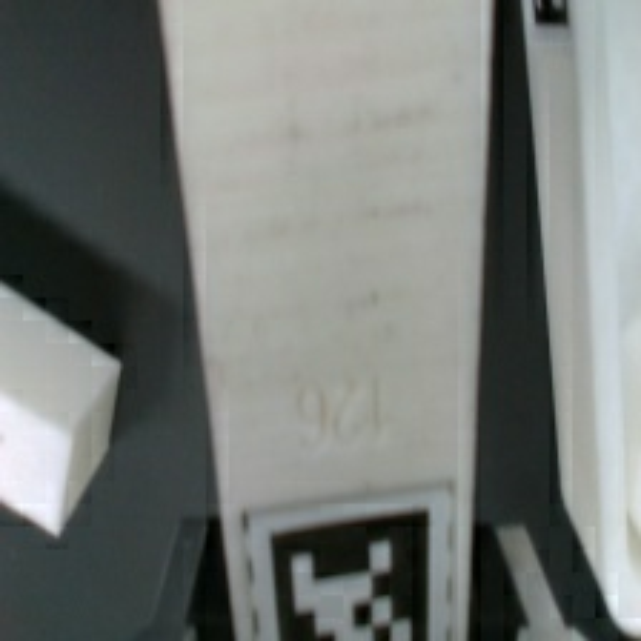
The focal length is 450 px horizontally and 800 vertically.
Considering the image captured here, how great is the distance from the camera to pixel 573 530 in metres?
0.160

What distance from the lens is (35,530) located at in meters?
0.171

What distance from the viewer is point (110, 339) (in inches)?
6.09

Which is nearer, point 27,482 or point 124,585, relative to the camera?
point 27,482

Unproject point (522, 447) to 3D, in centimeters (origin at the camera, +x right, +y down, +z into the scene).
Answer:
(6.7, 2.5, 15.4)

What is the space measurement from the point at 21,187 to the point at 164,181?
0.155 ft

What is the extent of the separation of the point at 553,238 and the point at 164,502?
140 millimetres

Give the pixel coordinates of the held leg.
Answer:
(330, 258)

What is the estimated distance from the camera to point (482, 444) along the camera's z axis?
0.155m

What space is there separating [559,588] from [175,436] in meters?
0.141

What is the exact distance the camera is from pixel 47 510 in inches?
5.19

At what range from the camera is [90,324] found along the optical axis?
0.154m

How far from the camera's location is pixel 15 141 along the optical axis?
143mm

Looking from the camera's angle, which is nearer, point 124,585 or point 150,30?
point 150,30

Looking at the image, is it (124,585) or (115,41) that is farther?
(124,585)

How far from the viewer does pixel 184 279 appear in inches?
5.87

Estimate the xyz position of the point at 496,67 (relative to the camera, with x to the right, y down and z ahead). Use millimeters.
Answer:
(50, -40, 132)

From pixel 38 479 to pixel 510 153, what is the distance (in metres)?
0.148
